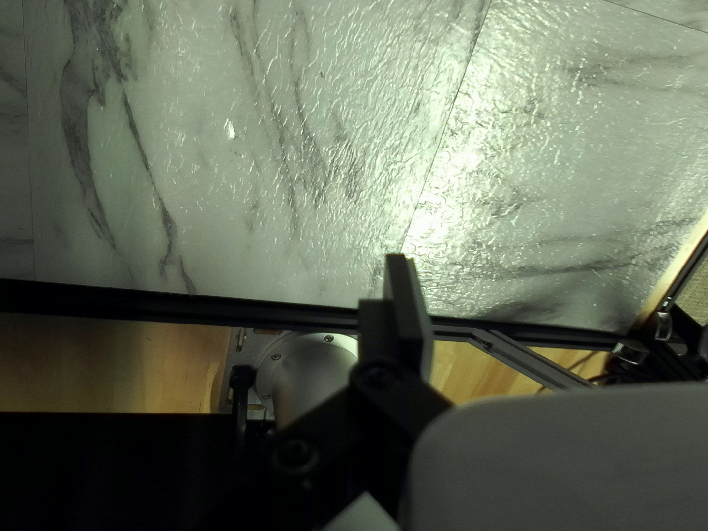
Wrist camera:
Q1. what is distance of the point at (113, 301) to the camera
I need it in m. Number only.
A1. 0.457

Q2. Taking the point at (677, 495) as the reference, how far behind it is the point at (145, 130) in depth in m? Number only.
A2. 0.327

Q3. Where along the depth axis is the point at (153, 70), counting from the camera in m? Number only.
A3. 0.373

